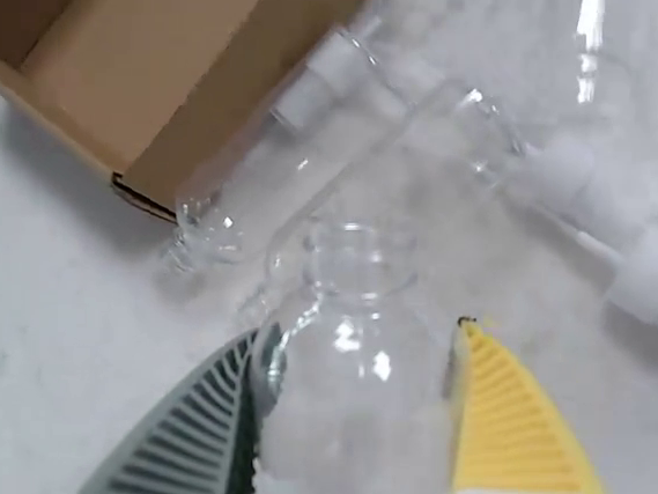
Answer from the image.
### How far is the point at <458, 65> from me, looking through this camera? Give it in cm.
21.6

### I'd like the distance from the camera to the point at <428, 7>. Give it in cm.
22.7

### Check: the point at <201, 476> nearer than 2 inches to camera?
No

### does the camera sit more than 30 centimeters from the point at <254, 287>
No

